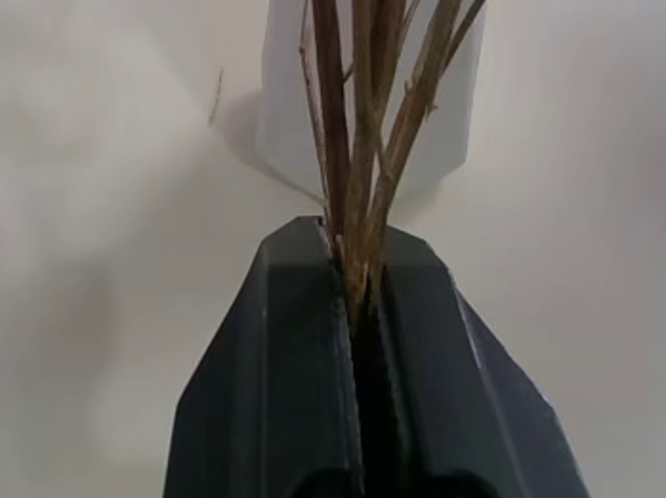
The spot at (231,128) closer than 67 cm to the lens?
Yep.
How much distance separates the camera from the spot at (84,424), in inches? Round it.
9 in.
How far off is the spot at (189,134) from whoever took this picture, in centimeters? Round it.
27 cm.
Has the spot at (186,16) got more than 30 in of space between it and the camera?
Nope.
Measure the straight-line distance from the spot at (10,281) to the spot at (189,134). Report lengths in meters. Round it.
0.08 m.
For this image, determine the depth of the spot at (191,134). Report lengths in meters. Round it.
0.27 m.
